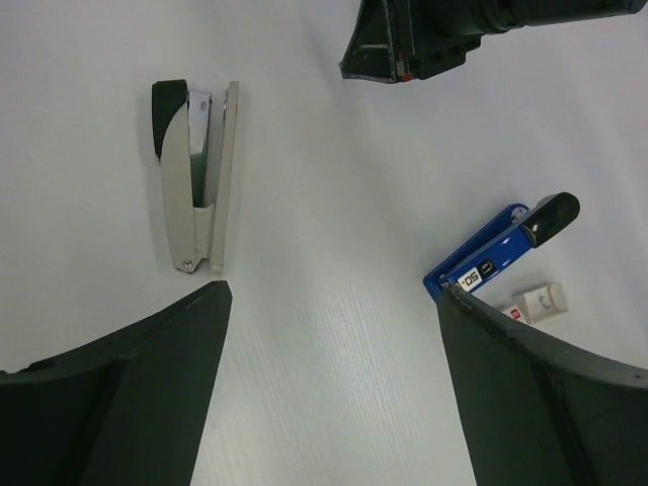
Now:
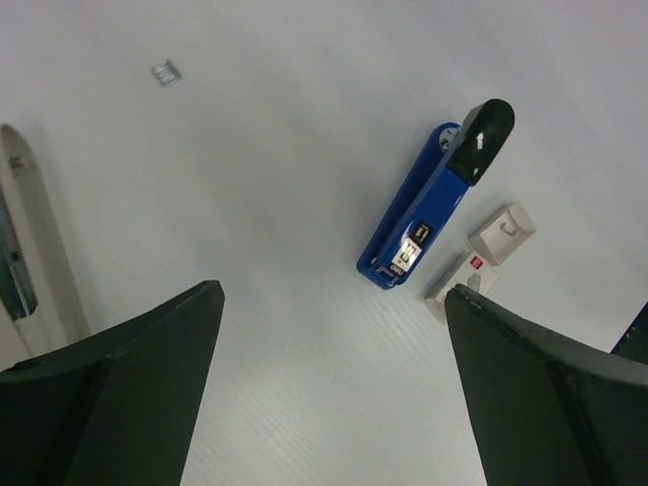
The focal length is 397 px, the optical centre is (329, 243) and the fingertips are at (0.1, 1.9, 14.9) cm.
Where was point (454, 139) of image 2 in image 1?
[523, 216]
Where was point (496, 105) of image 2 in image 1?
[566, 197]
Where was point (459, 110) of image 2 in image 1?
[532, 196]
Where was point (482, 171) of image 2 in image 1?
[544, 240]
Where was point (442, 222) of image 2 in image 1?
[502, 267]
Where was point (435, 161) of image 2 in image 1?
[504, 227]
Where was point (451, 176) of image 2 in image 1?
[520, 235]
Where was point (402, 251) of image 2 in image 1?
[467, 275]
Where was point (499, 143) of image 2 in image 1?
[564, 223]
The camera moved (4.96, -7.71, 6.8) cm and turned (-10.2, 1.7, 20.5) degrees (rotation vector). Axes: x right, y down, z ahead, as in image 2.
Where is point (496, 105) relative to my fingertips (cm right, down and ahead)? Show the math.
In image 1: (566, 197)
Lens distortion: small
Corrected for the turn = (566, 197) rotated by (10.2, -1.7, -20.5) degrees = (518, 43)
Parallax in y = 43 - 105 = -62 px
Pixels from centre = 43 - 243 = -200 px
Depth = (focal length · move down - pixels from centre · move ahead) / parallax = (397 · (-7.71) - (-200) · 6.8) / (-62) = (-3060.87 - (-1360)) / (-62) = -1700.87 / (-62) = 27.4 cm
Right of the camera ≈ 11.7 cm
Down from the camera ≈ -9.6 cm
Offset = (right, down, depth) - fingertips = (11.7, -9.6, 27.4) - (0.1, 1.9, 14.9) = (11.6, -11.5, 12.5) cm
Between the fingers? no
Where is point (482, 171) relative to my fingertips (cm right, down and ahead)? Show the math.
In image 1: (544, 240)
Lens distortion: small
Corrected for the turn = (544, 240) rotated by (10.2, -1.7, -20.5) degrees = (509, 95)
Parallax in y = 95 - 171 = -76 px
Pixels from centre = 95 - 243 = -148 px
Depth = (focal length · move down - pixels from centre · move ahead) / parallax = (397 · (-7.71) - (-148) · 6.8) / (-76) = (-3060.87 - (-1006.4)) / (-76) = -2054.47 / (-76) = 27.0 cm
Right of the camera = (x - centre x) · depth / focal length = (482 - 329) · 27.0 / 397 = 10.4 cm
Down from the camera = (y - centre y) · depth / focal length = (171 - 243) · 27.0 / 397 = -4.9 cm
Offset = (right, down, depth) - fingertips = (10.4, -4.9, 27.0) - (0.1, 1.9, 14.9) = (10.3, -6.8, 12.1) cm
Between the fingers? no
